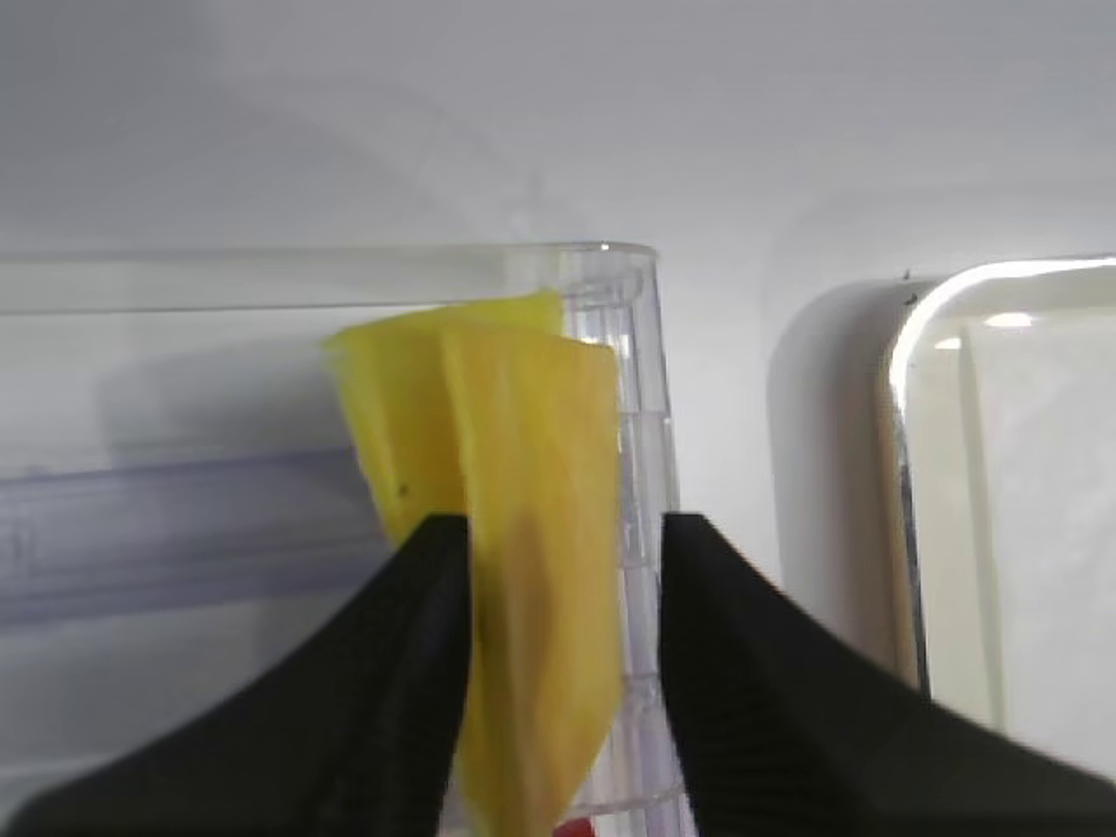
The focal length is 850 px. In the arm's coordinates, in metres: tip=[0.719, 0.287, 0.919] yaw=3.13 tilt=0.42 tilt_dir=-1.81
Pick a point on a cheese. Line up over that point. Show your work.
Cheese: at (508, 525)
Spot straight below the gripper: (558, 560)
Offset right in the image: about -0.008 m
Offset up in the image: about 0.005 m
Image right, in the arm's axes = (cos(yaw), sin(yaw)) = (cos(3.13), sin(3.13)) = (-1.000, 0.012)
Image up, in the arm's axes = (-sin(yaw), cos(yaw)) = (-0.012, -1.000)
Move = offset right * image right + offset up * image up = -0.008 * (-1.000, 0.012) + 0.005 * (-0.012, -1.000) = (0.008, -0.005) m
Target = tip + move = (0.719, 0.287) + (0.008, -0.005) = (0.727, 0.282) m
Distance to move = sqrt(0.008^2 + (-0.005)^2) = 0.009 m
Lined up before the move (within 0.02 m)? 0.009 < 0.02, so yes
